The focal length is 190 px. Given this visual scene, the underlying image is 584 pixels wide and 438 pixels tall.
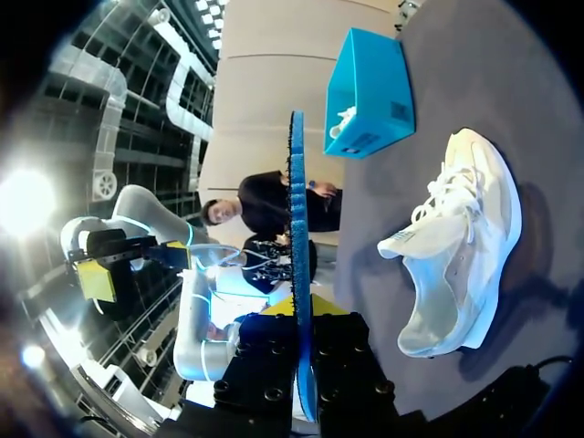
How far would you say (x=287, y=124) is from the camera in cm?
167.5

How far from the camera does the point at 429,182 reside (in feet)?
0.99

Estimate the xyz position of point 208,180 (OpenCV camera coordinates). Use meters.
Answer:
(-0.904, -0.414, 1.611)

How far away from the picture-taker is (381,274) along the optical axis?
475 mm

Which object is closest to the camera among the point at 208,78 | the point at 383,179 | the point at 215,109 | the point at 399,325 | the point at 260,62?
the point at 399,325

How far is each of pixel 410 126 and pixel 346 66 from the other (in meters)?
0.35

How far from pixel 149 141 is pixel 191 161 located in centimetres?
183.9

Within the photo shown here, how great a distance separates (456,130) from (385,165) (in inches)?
10.79

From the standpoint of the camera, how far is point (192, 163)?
5.46 metres

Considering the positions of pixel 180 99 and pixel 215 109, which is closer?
pixel 215 109

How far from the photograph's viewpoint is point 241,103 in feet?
5.05

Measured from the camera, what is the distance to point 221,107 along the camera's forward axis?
1.53 m

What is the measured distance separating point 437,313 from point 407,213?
0.808 ft

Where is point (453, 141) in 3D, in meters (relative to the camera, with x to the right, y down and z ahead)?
(0.185, -0.102, 0.168)

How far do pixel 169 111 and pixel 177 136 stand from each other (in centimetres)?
124.2

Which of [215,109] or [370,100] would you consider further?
[215,109]

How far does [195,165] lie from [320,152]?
219.09 inches

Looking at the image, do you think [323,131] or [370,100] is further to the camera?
[323,131]

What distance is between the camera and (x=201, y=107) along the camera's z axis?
15.968ft

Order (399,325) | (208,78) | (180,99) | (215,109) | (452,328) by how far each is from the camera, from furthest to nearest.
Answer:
(208,78), (180,99), (215,109), (399,325), (452,328)

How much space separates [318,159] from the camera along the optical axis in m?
1.72

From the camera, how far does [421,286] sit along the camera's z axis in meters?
0.20

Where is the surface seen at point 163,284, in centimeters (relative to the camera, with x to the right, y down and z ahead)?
(-483.7, 205.5, 505.3)
